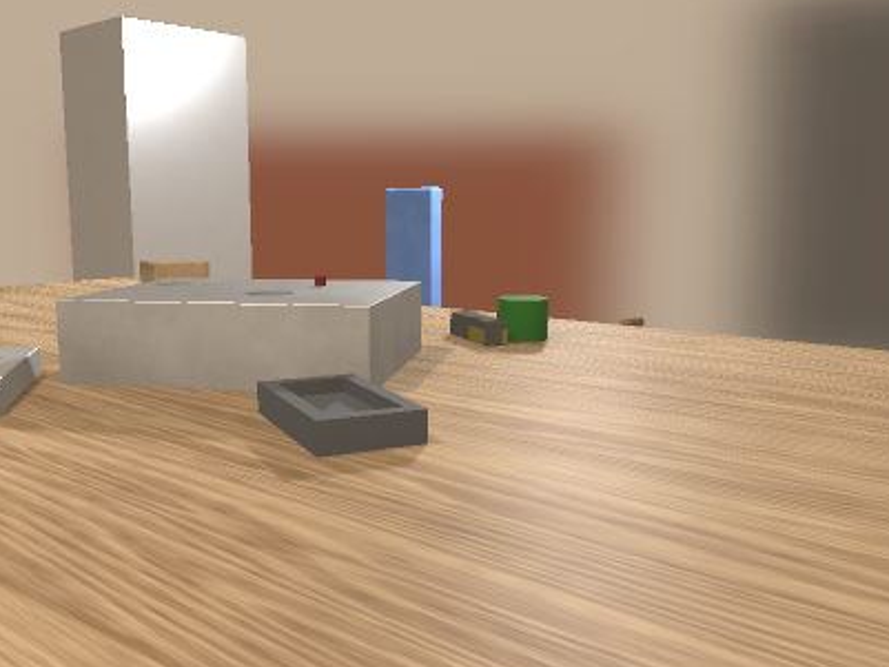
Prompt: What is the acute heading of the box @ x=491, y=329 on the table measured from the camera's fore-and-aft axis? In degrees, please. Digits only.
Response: 22

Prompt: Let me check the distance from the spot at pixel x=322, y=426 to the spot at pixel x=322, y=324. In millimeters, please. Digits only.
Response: 130

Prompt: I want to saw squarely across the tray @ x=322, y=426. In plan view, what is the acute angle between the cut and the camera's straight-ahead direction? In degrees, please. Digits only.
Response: 63

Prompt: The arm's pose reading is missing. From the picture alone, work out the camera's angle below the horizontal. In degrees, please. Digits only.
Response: 8

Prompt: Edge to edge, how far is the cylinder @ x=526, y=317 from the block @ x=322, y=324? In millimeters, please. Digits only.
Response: 77

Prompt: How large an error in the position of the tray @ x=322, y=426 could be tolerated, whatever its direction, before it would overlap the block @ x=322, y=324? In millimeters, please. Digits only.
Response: 18

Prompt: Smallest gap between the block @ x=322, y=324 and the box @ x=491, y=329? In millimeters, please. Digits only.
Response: 52

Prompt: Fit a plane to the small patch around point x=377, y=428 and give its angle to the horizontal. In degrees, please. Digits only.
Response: 90

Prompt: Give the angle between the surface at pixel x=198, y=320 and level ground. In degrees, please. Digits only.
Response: 90

